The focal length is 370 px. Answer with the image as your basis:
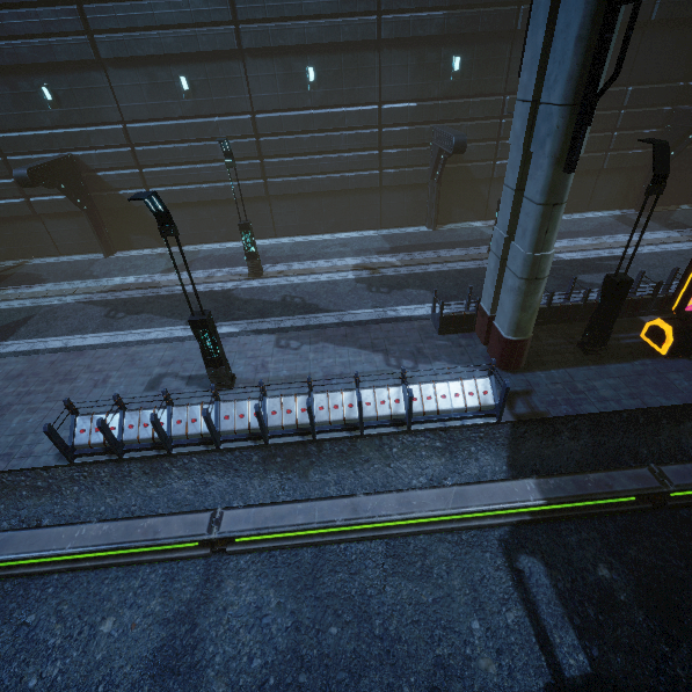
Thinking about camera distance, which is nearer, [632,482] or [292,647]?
[292,647]

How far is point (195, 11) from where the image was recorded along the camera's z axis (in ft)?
50.3

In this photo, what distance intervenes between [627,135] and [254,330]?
21.3 metres

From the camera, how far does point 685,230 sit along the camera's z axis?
1839 cm

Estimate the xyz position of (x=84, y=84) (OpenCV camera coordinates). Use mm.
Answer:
(-11543, -11530, 16672)

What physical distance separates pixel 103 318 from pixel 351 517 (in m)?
13.0

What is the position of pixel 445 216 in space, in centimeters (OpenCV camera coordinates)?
(567, -734, 2107)

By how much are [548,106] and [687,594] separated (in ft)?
32.5

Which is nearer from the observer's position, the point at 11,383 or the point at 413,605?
the point at 413,605

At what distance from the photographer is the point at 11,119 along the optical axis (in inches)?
680

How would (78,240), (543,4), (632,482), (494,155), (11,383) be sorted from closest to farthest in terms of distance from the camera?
1. (543,4)
2. (632,482)
3. (11,383)
4. (494,155)
5. (78,240)

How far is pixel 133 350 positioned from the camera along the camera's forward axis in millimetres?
13030

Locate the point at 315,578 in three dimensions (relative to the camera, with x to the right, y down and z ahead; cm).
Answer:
(-63, 489, 772)

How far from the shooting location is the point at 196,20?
15507mm

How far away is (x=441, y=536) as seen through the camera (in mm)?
8238

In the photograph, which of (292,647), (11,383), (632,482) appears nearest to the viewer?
(292,647)

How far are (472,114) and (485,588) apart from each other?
64.3ft

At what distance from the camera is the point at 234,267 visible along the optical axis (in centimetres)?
1825

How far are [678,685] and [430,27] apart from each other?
21.9 m

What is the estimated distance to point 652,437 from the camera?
9.44 metres

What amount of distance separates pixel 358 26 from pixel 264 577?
66.5 ft

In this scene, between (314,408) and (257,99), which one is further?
(257,99)

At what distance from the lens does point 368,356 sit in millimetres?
11894
